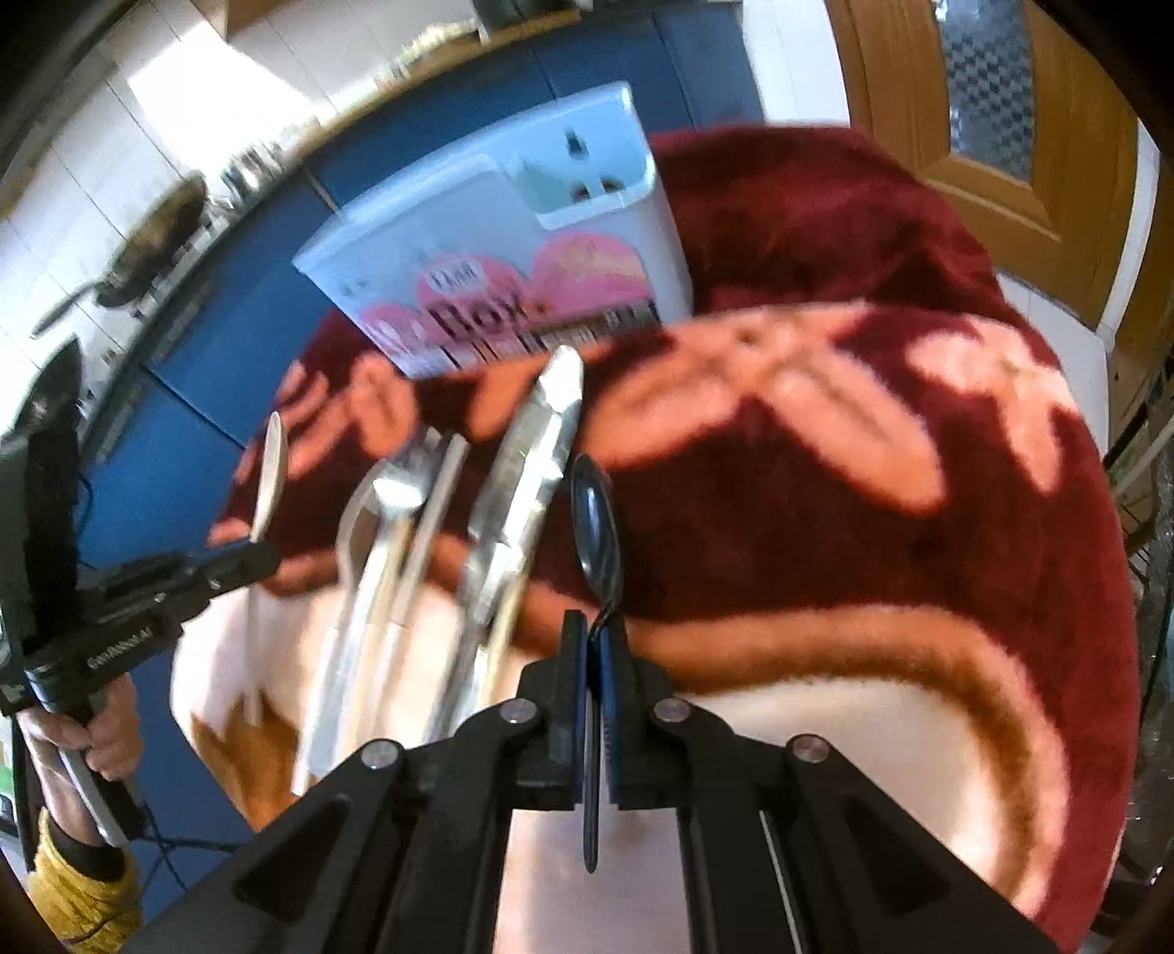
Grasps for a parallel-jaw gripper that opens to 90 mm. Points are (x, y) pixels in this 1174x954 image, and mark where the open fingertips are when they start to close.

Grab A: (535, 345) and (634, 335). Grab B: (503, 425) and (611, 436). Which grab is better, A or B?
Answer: B

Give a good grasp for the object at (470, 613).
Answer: [[463, 503], [572, 519]]

